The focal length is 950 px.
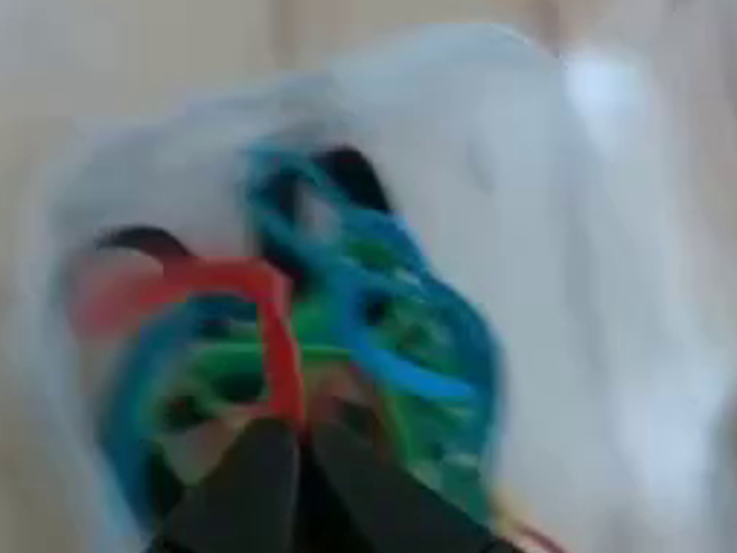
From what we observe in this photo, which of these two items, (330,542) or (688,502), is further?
(688,502)

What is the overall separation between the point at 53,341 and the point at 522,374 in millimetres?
157

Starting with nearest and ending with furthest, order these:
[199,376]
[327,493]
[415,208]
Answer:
[327,493] < [199,376] < [415,208]

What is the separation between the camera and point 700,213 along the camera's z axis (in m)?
0.386

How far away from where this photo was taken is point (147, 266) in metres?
0.242

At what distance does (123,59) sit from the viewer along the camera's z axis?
10.41 inches

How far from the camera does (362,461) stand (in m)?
0.093

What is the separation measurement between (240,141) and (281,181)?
0.044 metres

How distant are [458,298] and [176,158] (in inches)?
3.46

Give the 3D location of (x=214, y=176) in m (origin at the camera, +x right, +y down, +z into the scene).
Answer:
(-0.045, -0.029, 0.272)

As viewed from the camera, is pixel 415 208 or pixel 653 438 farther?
pixel 653 438

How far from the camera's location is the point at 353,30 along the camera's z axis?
312mm

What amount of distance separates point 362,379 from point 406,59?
13.8 cm

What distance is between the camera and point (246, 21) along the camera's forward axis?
290 millimetres

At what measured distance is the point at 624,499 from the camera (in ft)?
1.091

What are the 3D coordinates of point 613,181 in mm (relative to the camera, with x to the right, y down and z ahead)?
(87, -34, 363)

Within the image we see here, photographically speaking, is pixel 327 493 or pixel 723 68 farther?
pixel 723 68

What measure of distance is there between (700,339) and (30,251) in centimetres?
24.9

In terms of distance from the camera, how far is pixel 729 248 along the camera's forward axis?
39.0cm

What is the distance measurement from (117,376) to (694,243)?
246 millimetres

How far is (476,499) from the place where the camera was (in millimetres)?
240

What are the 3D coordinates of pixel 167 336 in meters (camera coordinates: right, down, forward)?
(-0.047, 0.014, 0.217)

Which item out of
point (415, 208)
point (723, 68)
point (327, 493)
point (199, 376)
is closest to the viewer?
point (327, 493)
